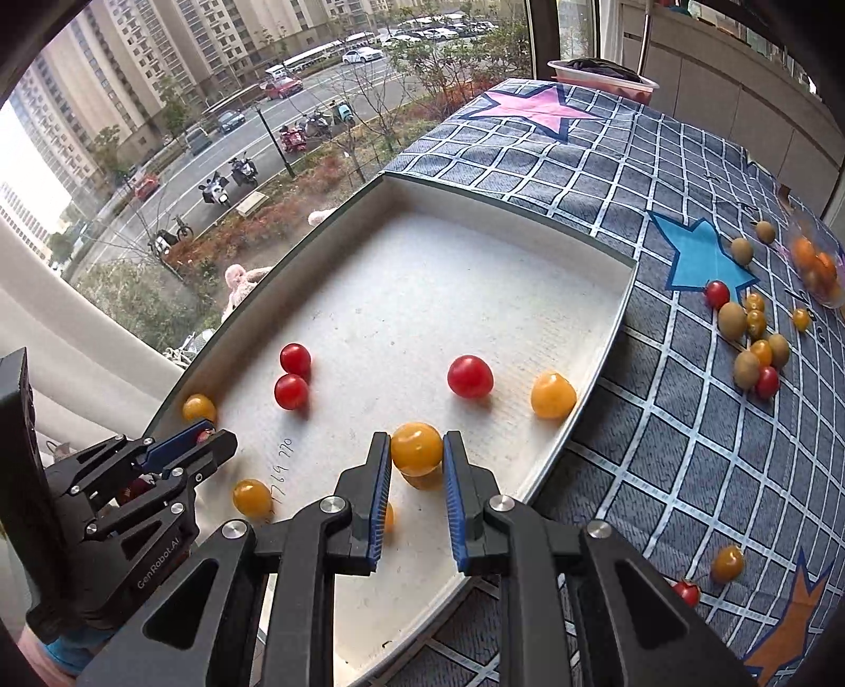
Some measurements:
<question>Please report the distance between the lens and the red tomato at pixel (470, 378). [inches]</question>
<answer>6.4 inches.</answer>
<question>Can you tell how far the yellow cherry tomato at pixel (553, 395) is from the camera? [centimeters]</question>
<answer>15.0 centimeters.</answer>
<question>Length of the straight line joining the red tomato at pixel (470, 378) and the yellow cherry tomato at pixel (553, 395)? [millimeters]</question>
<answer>43 millimeters.</answer>
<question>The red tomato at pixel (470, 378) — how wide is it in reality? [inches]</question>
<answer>0.9 inches.</answer>
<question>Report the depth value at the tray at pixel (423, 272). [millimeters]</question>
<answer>223 millimeters.</answer>
